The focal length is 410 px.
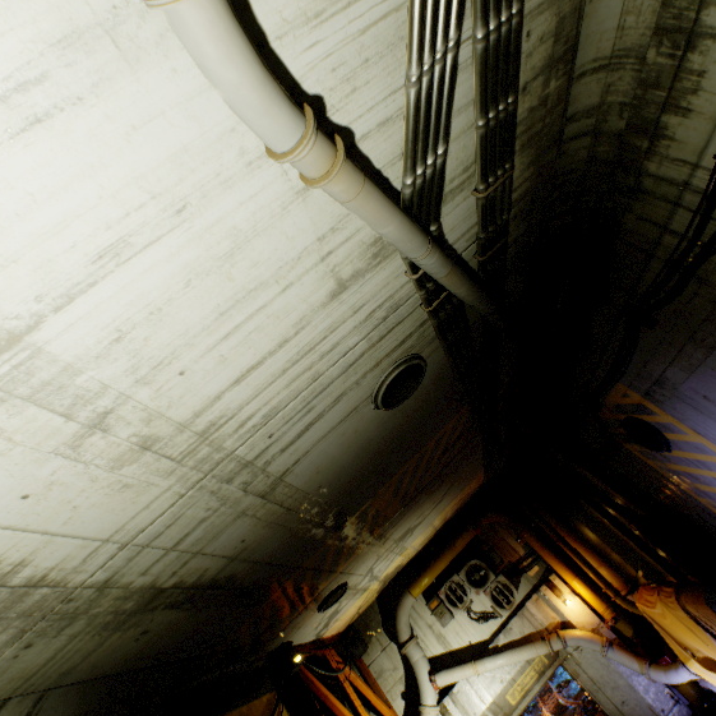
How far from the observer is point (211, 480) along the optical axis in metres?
3.81

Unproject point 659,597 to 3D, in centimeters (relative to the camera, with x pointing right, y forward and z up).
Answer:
(689, 928, -546)

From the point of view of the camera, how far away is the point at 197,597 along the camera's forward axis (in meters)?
5.10

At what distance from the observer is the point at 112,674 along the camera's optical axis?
490 cm

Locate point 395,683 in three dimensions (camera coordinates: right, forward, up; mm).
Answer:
(1116, 12434, -9564)

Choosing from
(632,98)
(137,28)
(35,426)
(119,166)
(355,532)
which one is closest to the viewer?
(137,28)

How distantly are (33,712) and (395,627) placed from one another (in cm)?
1048

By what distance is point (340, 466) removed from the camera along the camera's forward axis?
5457 millimetres

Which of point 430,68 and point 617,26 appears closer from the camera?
point 430,68

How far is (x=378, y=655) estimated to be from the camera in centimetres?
1287

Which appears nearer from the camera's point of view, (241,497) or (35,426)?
(35,426)

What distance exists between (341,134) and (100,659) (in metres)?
5.56

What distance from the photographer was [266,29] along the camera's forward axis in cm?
187

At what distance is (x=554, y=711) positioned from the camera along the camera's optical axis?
58.4 feet

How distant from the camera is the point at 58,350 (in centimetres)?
222

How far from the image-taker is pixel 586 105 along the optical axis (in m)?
3.82

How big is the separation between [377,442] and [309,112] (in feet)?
14.7

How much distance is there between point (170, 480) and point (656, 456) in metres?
8.34

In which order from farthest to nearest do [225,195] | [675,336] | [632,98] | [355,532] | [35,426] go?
[355,532], [675,336], [632,98], [35,426], [225,195]

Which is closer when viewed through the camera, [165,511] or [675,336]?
[165,511]

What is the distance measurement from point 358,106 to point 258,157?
0.71 metres

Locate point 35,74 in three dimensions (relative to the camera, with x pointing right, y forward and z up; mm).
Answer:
(-1197, 1525, 1055)

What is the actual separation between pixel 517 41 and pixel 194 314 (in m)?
2.88
